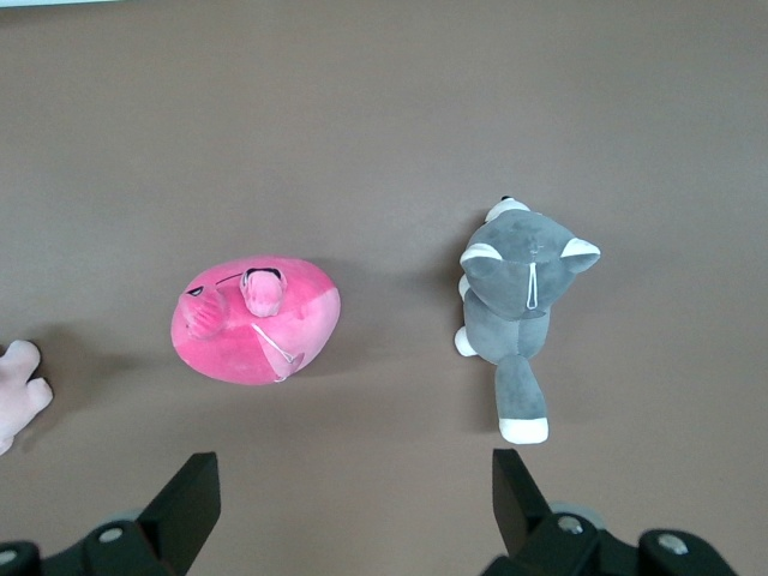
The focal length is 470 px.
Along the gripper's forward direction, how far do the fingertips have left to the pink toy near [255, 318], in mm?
Roughly 293 mm ahead of the tips.
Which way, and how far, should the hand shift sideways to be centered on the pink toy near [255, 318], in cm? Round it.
From here, 12 cm left.
